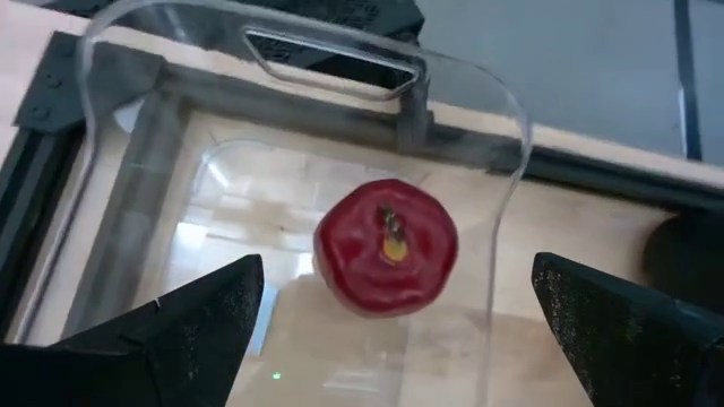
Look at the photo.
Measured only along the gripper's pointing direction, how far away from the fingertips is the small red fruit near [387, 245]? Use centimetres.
4.5 centimetres.
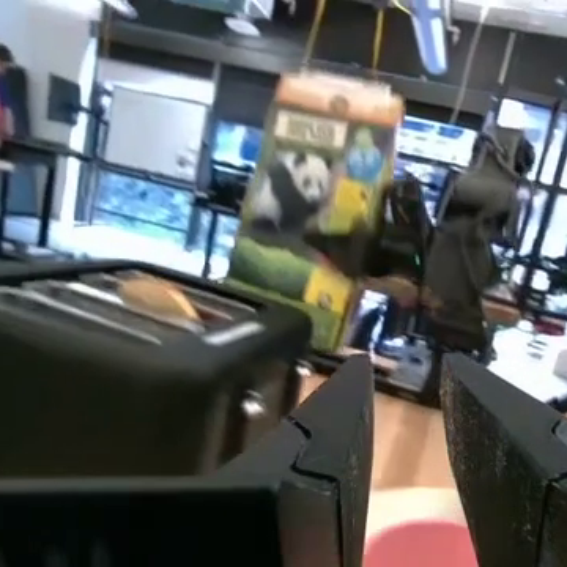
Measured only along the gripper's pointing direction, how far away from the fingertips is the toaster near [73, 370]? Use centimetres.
16.0 centimetres.
